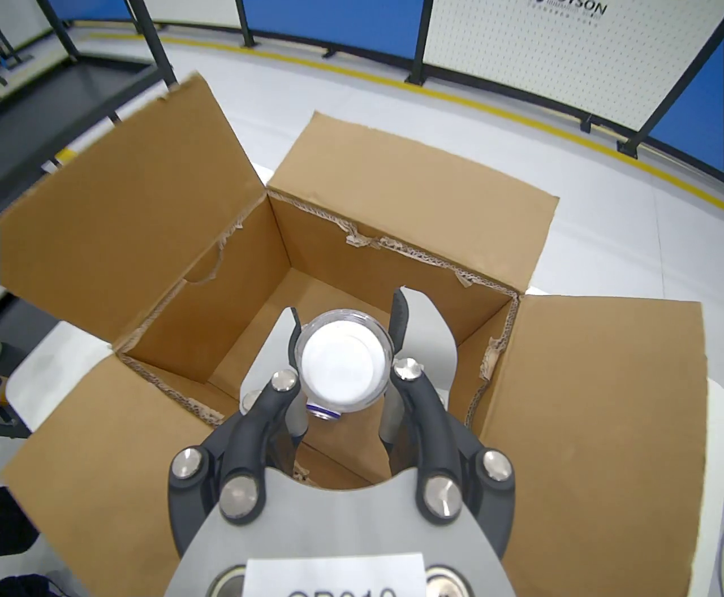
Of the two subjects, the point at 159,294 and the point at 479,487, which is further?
the point at 159,294

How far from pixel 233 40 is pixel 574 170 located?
2845 millimetres

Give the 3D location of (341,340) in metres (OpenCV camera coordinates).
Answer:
(-0.006, 0.016, 0.099)

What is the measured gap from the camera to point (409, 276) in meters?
0.32

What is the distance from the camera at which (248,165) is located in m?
0.28

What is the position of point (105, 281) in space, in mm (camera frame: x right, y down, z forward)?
(-194, -12, 203)

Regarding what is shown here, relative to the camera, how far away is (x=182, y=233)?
245mm

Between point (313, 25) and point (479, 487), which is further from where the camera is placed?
point (313, 25)

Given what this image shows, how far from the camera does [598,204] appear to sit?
1.43 meters

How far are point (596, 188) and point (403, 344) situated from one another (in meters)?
2.04

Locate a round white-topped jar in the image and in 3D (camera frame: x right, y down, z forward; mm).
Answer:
[347, 368], at (-4, 26, 96)

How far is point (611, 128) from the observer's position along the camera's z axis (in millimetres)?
1637

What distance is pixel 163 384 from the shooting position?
8.85 inches

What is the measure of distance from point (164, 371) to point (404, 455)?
11.60 inches

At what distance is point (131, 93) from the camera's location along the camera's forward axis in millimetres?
467

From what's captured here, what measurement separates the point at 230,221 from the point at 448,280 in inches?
9.37

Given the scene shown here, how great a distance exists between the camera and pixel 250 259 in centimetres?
33.9

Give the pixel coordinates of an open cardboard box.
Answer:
[396, 187]
